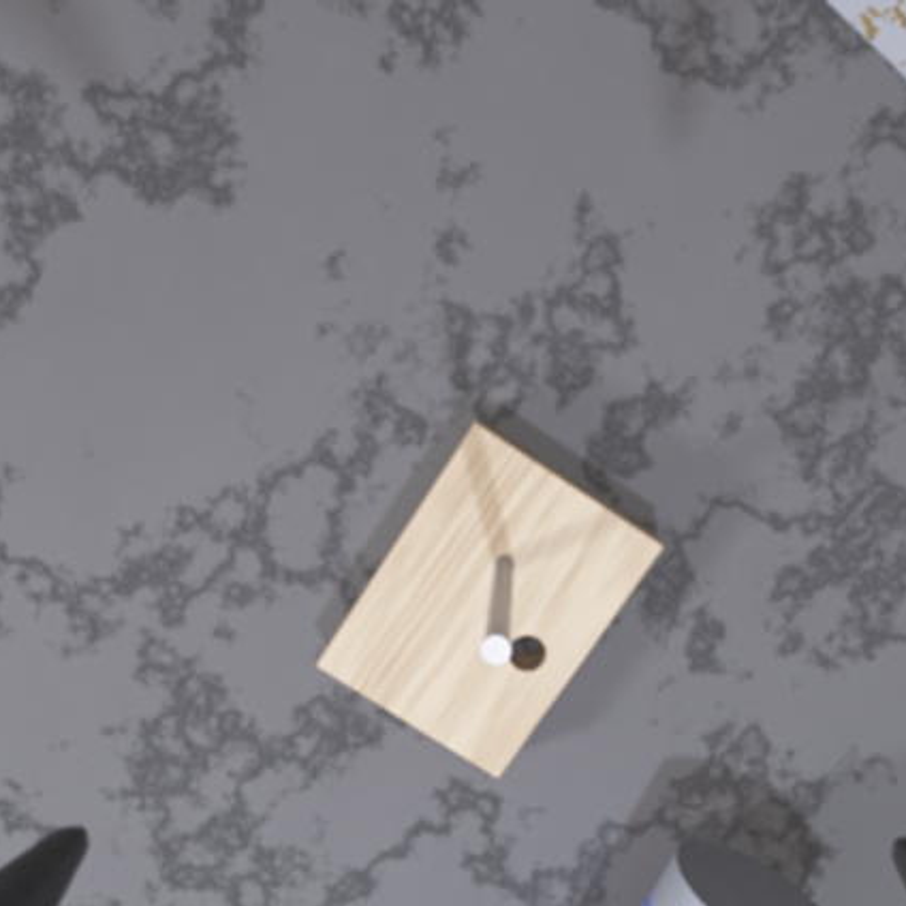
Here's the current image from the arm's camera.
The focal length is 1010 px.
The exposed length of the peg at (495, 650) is 0.07 m.
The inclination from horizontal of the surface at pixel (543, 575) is 0°.
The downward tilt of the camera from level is 81°.
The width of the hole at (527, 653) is 0.01 m.
